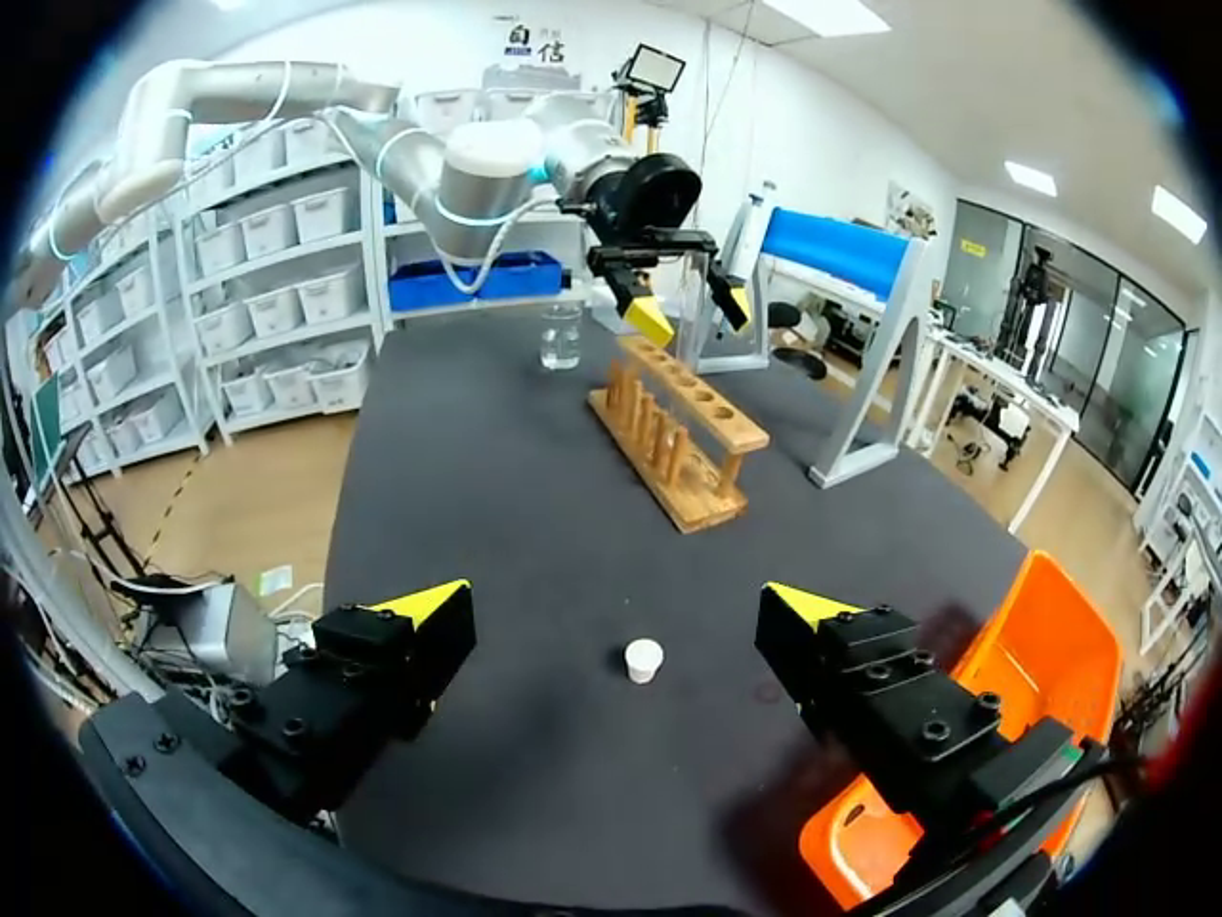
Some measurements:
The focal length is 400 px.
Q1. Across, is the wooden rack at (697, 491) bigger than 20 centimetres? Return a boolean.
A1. false

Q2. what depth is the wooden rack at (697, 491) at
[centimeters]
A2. 35.2

